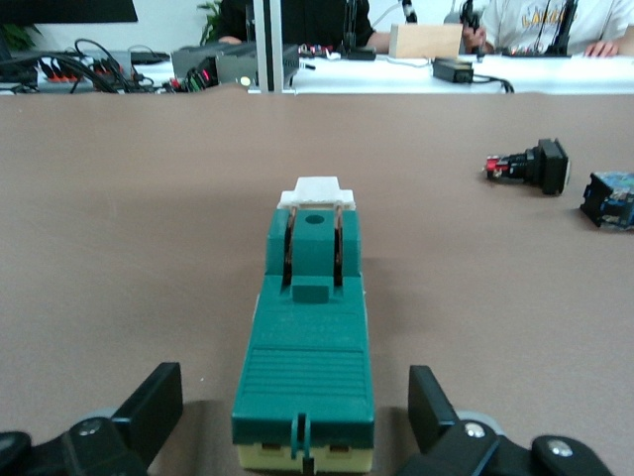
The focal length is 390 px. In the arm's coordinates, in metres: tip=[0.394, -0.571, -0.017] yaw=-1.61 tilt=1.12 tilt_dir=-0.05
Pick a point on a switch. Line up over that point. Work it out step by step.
Switch: at (307, 357)
Where the gripper would land: (296, 387)
Offset right in the picture ≈ 0.007 m
Offset up in the picture ≈ -0.016 m (as if seen from straight overhead; perspective puts the point's pixel above the landing spot)
Picture right, in the arm's axes = (cos(yaw), sin(yaw)) = (cos(-1.61), sin(-1.61)) = (-0.039, -0.999)
Picture up, in the arm's axes = (-sin(yaw), cos(yaw)) = (0.999, -0.039)
Move = offset right × picture right + offset up × picture up = 0.007 × (-0.039, -0.999) + (-0.016) × (0.999, -0.039) = (-0.016, -0.006) m
New position = tip + move = (0.394, -0.571) + (-0.016, -0.006) = (0.378, -0.577) m
Distance to move = √((-0.016)² + (-0.006)²) = 0.017 m
Lined up before the move (within 0.02 m)? 0.017 < 0.02, so yes
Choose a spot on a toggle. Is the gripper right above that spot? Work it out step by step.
Toggle: at (317, 190)
Where the gripper would land: (296, 387)
Offset right in the picture ≈ 0.010 m
Offset up in the picture ≈ 0.079 m
Picture right, in the arm's axes = (cos(yaw), sin(yaw)) = (cos(-1.61), sin(-1.61)) = (-0.039, -0.999)
Picture up, in the arm's axes = (-sin(yaw), cos(yaw)) = (0.999, -0.039)
Move = offset right × picture right + offset up × picture up = 0.010 × (-0.039, -0.999) + 0.079 × (0.999, -0.039) = (0.079, -0.013) m
New position = tip + move = (0.394, -0.571) + (0.079, -0.013) = (0.473, -0.584) m
Distance to move = √(0.079² + (-0.013)²) = 0.080 m
Lined up (within 0.02 m)? 0.080 ≥ 0.02, so no
